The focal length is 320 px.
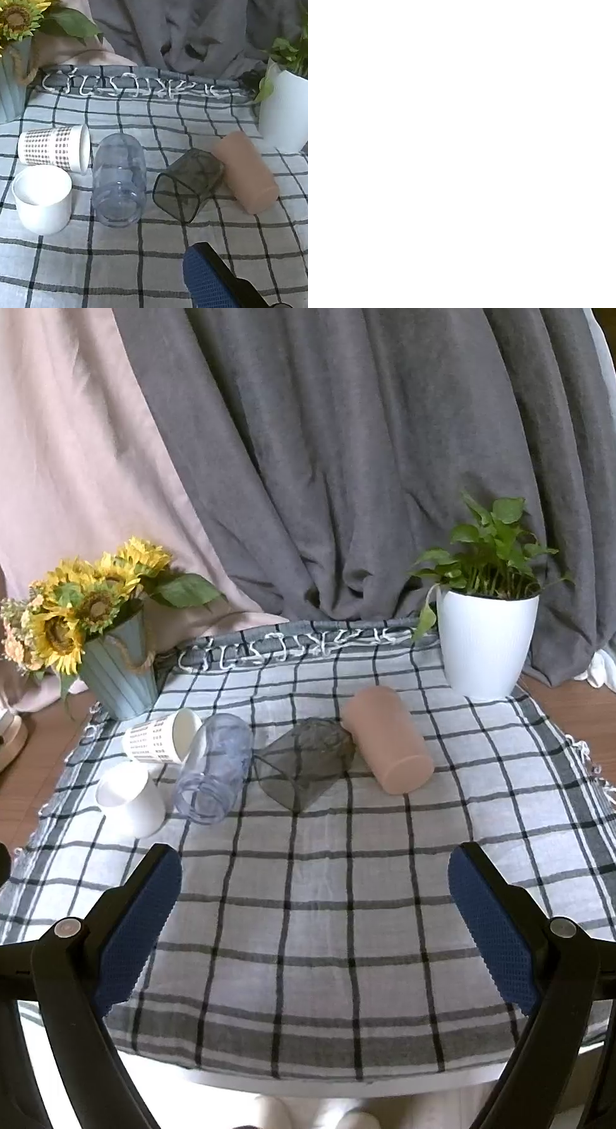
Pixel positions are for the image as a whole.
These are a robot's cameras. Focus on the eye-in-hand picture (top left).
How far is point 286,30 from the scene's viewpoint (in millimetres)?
607

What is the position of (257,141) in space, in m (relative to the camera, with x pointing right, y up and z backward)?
(0.201, 0.024, -0.592)

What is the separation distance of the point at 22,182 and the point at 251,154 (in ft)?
1.032

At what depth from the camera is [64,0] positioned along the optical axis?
532 millimetres

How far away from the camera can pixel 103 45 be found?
0.654m

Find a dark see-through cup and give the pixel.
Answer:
[188, 184]

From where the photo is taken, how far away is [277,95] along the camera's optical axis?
537mm

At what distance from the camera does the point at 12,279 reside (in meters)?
0.297

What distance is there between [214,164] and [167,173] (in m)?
0.078

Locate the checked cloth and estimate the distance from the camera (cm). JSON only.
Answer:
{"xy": [56, 294], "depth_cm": 29.6}

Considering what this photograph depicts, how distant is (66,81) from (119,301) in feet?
1.495

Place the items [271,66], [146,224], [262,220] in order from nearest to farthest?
[146,224]
[262,220]
[271,66]

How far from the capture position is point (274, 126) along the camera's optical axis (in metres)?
0.571

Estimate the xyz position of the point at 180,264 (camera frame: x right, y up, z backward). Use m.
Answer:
(0.037, -0.126, -0.357)

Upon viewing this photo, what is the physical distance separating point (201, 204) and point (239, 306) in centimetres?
32.0

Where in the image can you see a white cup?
(42, 198)

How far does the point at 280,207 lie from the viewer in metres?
0.461

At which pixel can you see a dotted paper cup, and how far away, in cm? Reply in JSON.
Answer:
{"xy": [55, 148], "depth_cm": 40.7}

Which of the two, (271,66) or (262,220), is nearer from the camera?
(262,220)

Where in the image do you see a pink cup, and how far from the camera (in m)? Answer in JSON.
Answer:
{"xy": [248, 178], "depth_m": 0.426}

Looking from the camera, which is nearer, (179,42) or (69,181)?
(69,181)

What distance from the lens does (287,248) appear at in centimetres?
39.9

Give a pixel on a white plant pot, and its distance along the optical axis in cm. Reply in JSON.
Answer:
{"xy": [292, 108], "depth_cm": 52.5}
